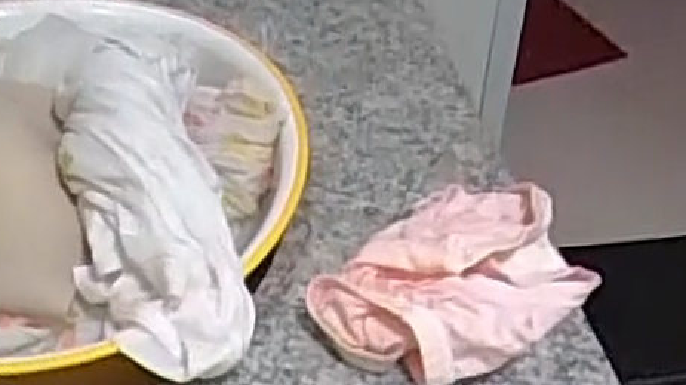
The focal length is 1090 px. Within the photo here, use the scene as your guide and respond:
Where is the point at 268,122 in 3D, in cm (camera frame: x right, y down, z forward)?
(-4.3, -4.0, 62.4)

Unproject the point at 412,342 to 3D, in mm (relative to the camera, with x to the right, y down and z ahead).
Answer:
(32, 70, 518)

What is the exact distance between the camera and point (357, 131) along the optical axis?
2.229ft

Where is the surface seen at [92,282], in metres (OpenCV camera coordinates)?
(-0.127, 0.045, 0.549)

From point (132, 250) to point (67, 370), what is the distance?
66mm

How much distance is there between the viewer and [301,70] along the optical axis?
71.3 centimetres

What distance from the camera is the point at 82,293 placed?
1.813ft

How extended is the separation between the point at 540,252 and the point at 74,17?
1.033 feet

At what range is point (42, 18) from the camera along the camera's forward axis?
66.6 cm

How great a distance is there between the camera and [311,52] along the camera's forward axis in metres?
0.728

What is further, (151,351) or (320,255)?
(320,255)

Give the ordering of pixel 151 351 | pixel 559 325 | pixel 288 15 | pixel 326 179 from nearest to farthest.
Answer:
1. pixel 151 351
2. pixel 559 325
3. pixel 326 179
4. pixel 288 15

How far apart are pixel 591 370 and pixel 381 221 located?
143mm

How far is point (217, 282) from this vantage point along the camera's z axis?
52.3cm

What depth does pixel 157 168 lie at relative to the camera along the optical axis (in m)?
0.549

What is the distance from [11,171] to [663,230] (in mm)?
2424

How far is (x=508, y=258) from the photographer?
58.0 cm

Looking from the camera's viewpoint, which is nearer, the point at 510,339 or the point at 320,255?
the point at 510,339

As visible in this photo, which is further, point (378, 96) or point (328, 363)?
point (378, 96)

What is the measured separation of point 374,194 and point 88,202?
0.546ft

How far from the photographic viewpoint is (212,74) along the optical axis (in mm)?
665

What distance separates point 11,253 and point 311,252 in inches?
6.25

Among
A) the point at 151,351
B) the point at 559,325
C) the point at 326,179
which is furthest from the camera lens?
the point at 326,179
